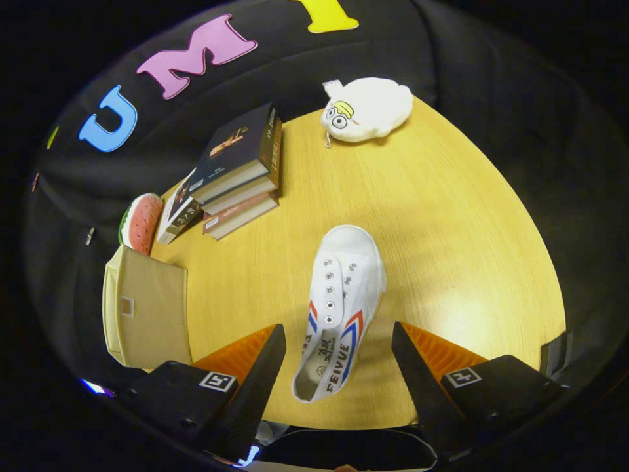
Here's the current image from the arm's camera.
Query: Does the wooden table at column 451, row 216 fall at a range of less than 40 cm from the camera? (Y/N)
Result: Y
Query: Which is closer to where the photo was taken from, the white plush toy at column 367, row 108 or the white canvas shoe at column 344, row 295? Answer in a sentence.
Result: Comparing the white plush toy at column 367, row 108 and the white canvas shoe at column 344, row 295, the smaller distance from the camera belongs to the white canvas shoe.
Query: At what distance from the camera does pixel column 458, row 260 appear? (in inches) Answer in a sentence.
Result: The estimated depth of pixel column 458, row 260 from the camera is 9 in.
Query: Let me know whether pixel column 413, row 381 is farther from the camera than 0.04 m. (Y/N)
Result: Y
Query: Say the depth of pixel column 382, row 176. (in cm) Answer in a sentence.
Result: From the viewpoint of this photo, pixel column 382, row 176 is 33 cm away.
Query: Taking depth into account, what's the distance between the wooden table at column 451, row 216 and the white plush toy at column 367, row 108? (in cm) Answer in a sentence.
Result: A string stretched from the wooden table at column 451, row 216 to the white plush toy at column 367, row 108 would measure 26 cm.
